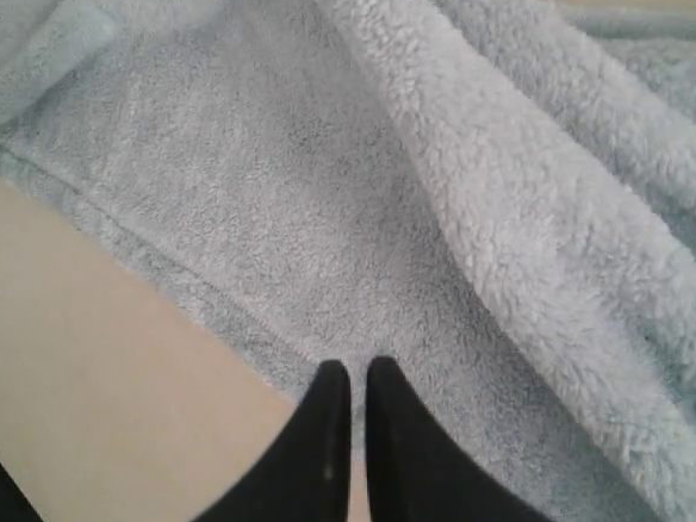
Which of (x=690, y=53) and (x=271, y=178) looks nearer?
(x=690, y=53)

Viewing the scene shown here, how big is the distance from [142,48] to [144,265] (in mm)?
110

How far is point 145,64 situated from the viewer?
29.5 centimetres

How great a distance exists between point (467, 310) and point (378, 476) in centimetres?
13.0

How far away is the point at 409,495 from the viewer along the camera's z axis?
0.237ft

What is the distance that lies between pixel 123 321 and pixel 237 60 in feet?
0.472

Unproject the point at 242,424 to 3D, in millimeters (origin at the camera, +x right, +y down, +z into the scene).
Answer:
(-46, 71, 260)

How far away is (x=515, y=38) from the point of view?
0.615 feet

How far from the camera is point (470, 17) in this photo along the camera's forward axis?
19.6 cm

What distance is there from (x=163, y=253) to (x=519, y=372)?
178 mm

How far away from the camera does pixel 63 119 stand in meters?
0.328

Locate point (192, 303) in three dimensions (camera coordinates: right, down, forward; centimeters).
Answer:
(-7.2, 2.0, 27.6)

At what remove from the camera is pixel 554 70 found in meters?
0.180

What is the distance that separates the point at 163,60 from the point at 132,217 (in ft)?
0.261

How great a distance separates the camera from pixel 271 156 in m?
0.251

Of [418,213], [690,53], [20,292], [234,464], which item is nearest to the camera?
[690,53]

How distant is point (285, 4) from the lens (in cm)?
24.7

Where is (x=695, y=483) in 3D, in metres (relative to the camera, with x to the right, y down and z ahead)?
(0.093, 0.059, 0.159)

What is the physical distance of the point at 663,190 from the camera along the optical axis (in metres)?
0.166

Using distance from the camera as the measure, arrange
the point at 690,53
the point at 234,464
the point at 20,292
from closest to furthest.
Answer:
the point at 690,53, the point at 234,464, the point at 20,292

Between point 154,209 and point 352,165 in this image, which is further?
point 154,209

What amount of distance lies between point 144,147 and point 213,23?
6.8cm

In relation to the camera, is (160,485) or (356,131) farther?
(160,485)
